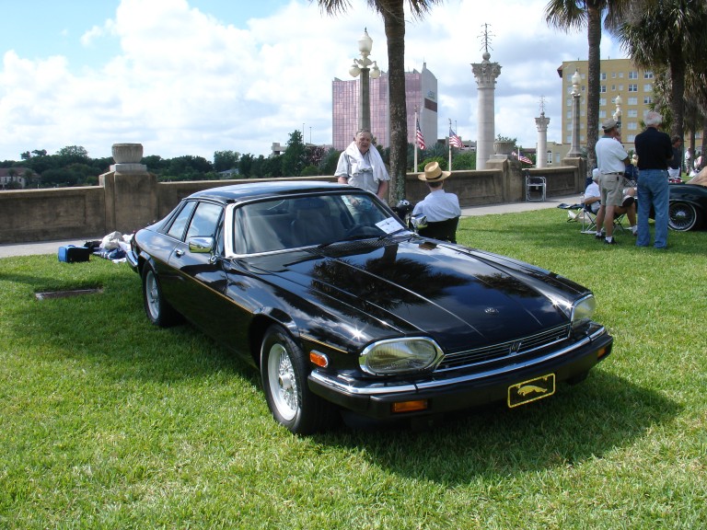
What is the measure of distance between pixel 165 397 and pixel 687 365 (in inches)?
135

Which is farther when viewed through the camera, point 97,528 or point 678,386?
point 678,386

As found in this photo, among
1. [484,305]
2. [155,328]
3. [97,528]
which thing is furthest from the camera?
[155,328]

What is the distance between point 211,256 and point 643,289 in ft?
14.9

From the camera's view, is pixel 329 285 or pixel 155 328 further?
pixel 155 328

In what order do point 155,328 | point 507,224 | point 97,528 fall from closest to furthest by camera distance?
point 97,528
point 155,328
point 507,224

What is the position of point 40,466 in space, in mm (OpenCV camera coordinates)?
(-1565, 1004, 3375)

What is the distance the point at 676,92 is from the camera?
19.5 metres

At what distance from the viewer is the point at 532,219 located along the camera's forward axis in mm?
15133

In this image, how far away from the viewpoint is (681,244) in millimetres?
10047

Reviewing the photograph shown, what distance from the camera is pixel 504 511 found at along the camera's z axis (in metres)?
2.82

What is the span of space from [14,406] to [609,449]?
11.4 ft

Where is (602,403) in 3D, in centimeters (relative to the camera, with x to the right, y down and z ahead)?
(143, 80, 389)

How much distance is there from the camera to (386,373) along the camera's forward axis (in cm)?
319

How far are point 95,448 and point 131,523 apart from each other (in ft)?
2.75

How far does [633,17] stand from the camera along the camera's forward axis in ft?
60.5

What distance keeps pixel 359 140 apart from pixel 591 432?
5.52 metres

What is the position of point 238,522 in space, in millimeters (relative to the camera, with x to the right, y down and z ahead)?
(-477, 1072, 2816)

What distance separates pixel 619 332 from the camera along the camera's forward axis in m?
5.33

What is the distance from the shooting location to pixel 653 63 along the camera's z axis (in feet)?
70.1

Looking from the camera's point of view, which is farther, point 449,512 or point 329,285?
point 329,285

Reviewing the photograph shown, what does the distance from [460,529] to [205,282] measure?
2574mm

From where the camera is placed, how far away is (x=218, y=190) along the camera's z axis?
218 inches
